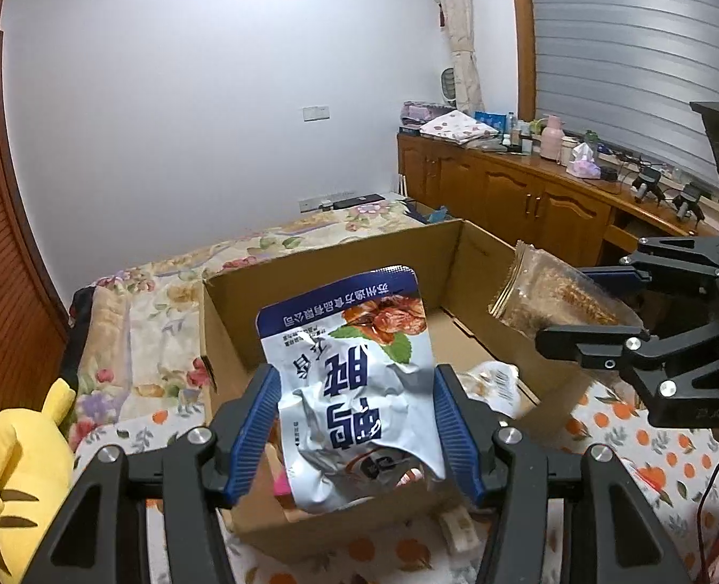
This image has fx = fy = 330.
From the lens, the point at column 109, row 238 is about 1.540 meters away.
From where the picture was taken, the point at column 351, row 383 is about 0.107 meters away.
The camera sees the point at column 188, row 144 at a depth of 1.537 meters.
The camera sees the point at column 617, row 324 at a depth of 0.133 meters.
A straight line from the point at column 568, row 166 to the point at column 173, row 39 would be 2.116 meters long.
Comparing how far the point at column 382, row 307 and the point at column 568, row 166 are from the camera, the farther is the point at column 568, row 166.
From where the picture was taken, the point at column 173, row 39 is about 1.152 meters away.
